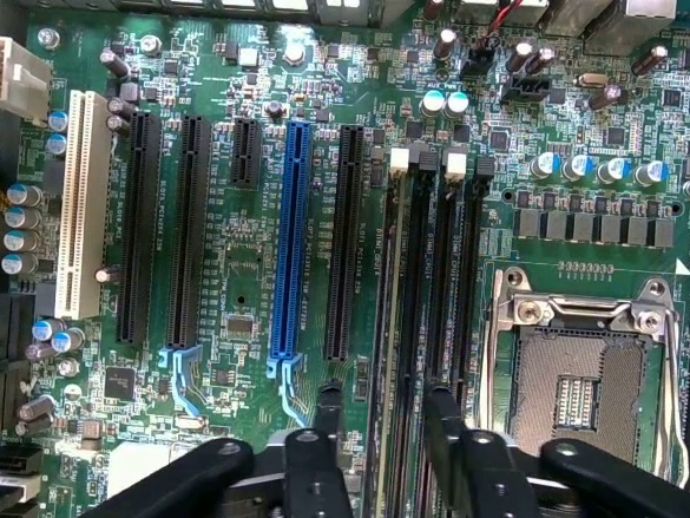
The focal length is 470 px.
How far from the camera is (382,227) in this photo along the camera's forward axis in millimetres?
183

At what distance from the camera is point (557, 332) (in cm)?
17.9

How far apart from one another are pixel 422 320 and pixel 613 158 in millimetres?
94

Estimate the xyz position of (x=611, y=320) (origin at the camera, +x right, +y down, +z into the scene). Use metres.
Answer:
(0.104, 0.024, 0.179)

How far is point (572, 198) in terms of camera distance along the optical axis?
18.1 centimetres

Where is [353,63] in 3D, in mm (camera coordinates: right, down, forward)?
(3, -78, 186)

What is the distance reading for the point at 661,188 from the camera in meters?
0.181

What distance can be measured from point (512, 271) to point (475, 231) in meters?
0.022

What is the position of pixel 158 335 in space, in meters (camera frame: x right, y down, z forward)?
(-0.075, 0.031, 0.187)

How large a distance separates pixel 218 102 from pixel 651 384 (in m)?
0.205

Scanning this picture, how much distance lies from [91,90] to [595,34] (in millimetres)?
198

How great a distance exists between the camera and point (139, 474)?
6.97 inches

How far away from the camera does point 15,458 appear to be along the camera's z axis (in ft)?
0.592

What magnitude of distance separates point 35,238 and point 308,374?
123 mm

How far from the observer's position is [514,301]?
6.99 inches

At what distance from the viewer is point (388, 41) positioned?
0.609 ft

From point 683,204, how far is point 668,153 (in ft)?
0.069

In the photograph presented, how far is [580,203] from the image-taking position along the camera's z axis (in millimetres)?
181
